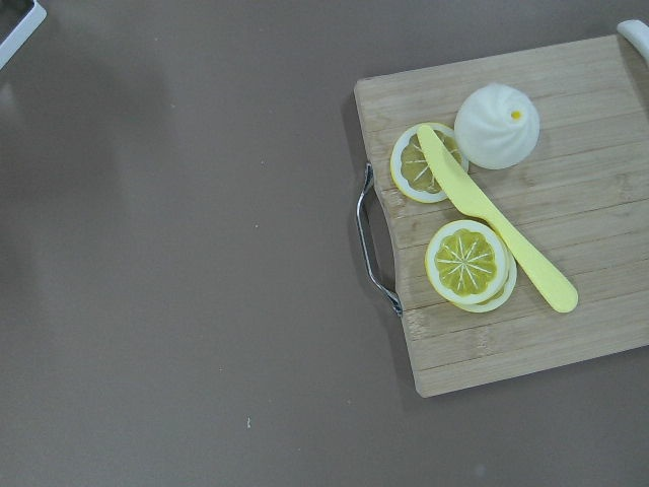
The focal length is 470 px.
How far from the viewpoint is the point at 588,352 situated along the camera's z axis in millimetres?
354

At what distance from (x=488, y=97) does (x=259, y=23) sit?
181 millimetres

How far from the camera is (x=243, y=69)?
1.183ft

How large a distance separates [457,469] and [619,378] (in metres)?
0.15

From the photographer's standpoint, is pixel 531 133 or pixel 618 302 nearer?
pixel 531 133

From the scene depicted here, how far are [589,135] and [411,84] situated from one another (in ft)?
0.47

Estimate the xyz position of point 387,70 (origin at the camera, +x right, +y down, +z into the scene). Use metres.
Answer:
(0.049, -0.137, 0.368)

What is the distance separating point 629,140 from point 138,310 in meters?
0.40

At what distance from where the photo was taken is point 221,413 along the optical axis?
35.0 cm

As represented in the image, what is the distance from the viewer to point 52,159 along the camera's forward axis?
0.35 metres

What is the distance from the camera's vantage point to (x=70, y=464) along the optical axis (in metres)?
0.34

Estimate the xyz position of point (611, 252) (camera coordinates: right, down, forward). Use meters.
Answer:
(0.218, 0.004, 0.358)

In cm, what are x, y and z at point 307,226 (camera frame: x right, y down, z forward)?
(-1.3, -1.5, 35.9)

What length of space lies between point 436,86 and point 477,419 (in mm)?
255

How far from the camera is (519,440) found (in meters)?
0.36

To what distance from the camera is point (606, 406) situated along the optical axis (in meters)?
0.37

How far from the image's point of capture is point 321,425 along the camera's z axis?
1.161 feet

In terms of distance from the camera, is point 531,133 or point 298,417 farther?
point 298,417

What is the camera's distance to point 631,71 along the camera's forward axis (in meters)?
0.37

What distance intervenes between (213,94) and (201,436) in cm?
25.6
